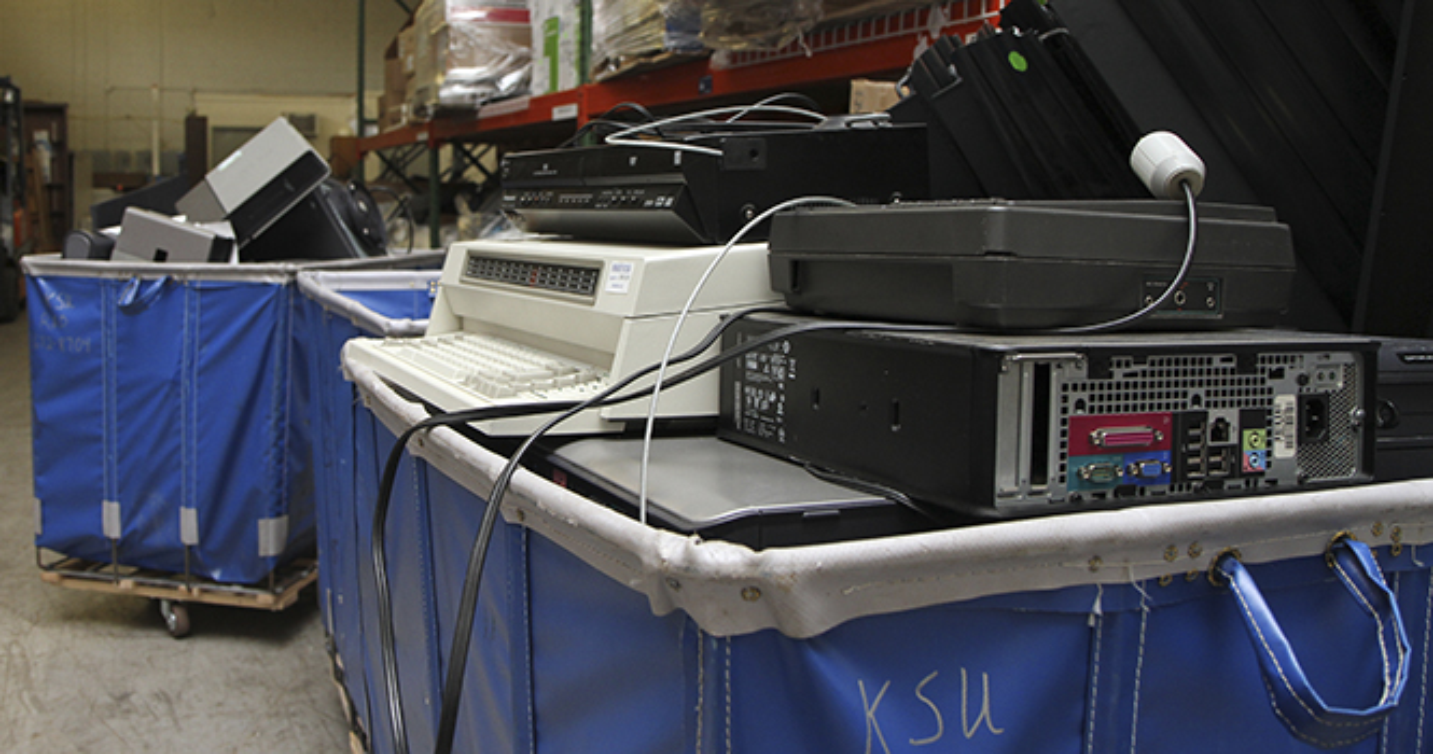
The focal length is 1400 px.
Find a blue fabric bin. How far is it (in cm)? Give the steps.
Location: (337, 434)
Edge pixels: (354, 274), (354, 705)
Size in pixels = 705 − 274 = 431 px
True size ≈ 61.6 cm
Depth = focal length × true size / size in pixels = 1400 × 61.6 / 431 = 200.1 cm
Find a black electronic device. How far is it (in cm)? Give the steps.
Location: (1061, 412)
Edge pixels: (725, 406), (1371, 419)
Size in pixels = √((1371 − 725)² + (419 − 406)²) = 646 px
True size ≈ 45.5 cm
Depth = focal length × true size / size in pixels = 1400 × 45.5 / 646 = 98.6 cm
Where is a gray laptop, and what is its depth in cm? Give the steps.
Location: (729, 494)
Edge pixels: (548, 459), (936, 524)
Size in pixels = √((936 − 548)² + (524 − 459)²) = 393 px
True size ≈ 28.0 cm
Depth = focal length × true size / size in pixels = 1400 × 28.0 / 393 = 99.7 cm
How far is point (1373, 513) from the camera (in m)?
0.991
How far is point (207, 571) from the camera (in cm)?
249.0
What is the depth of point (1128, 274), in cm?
102.6
